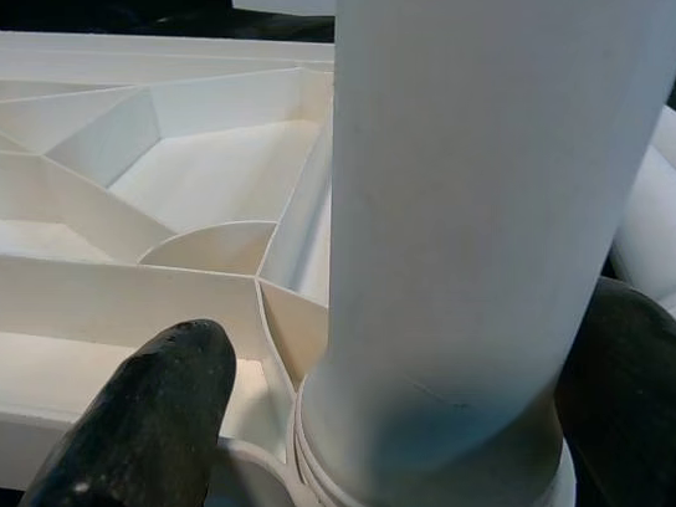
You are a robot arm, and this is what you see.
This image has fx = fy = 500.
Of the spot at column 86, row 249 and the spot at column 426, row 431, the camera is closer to the spot at column 426, row 431.
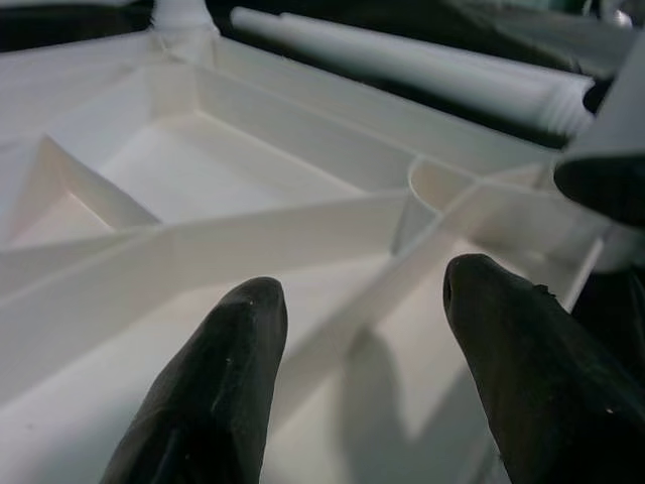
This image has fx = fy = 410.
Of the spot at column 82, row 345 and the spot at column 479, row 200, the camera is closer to the spot at column 82, row 345.
